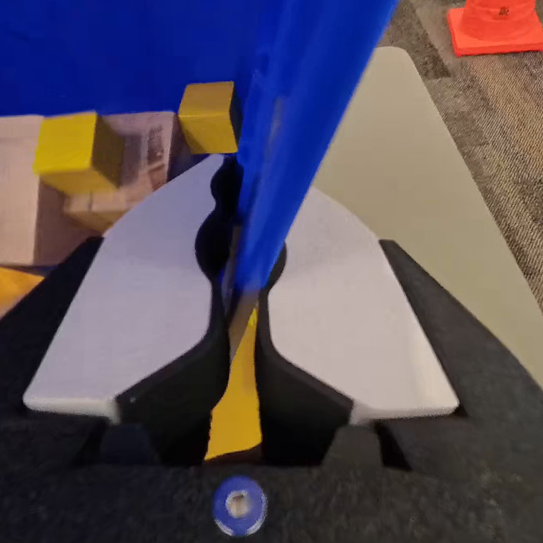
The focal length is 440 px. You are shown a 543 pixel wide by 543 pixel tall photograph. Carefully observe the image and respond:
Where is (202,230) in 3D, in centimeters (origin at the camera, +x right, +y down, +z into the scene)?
(-1.5, -1.0, 9.5)

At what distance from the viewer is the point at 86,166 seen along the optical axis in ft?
0.435

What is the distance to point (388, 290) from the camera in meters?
0.086

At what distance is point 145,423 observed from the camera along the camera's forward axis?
0.069m

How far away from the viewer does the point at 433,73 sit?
148.6 centimetres

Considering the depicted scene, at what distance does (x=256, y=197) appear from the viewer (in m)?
0.074

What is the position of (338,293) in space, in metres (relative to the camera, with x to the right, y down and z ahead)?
(0.012, 0.003, 0.085)

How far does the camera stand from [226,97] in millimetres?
155

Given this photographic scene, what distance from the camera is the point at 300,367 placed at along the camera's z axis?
0.237 feet

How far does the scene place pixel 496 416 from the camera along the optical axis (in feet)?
0.225

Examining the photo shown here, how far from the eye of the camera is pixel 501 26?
4.706ft

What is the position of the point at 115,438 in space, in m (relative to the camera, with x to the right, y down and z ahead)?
(-0.021, 0.021, 0.062)
